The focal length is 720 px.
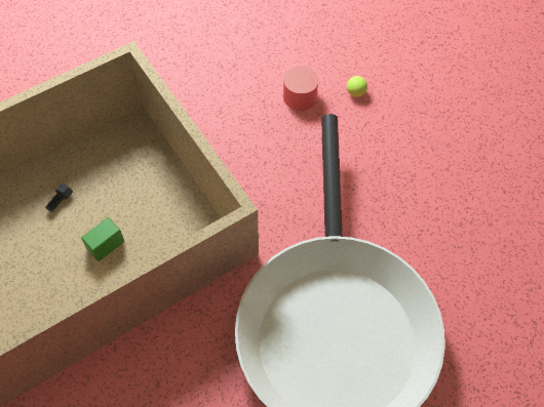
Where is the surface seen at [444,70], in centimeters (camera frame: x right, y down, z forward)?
(26.0, -20.0, 107.0)

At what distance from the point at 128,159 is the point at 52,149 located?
10.6cm

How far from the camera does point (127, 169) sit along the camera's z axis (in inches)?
38.44

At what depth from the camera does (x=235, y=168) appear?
982 mm

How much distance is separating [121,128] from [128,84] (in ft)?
0.224

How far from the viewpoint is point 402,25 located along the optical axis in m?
1.113

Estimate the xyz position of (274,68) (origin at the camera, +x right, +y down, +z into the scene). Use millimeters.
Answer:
(4, -203, 1069)

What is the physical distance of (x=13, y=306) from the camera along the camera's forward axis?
88.0cm

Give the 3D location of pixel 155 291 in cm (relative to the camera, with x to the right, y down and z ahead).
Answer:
(-13.3, 10.1, 82.6)

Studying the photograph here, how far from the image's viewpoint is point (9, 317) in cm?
87.3

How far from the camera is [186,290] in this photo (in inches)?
34.41

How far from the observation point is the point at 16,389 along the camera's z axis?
2.668ft

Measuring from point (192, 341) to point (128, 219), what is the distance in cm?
18.7

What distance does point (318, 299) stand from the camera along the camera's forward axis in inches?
34.86

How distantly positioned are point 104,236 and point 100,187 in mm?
100

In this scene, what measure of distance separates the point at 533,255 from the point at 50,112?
25.57 inches

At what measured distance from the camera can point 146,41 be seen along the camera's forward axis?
1092mm

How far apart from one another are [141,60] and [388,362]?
0.485 m
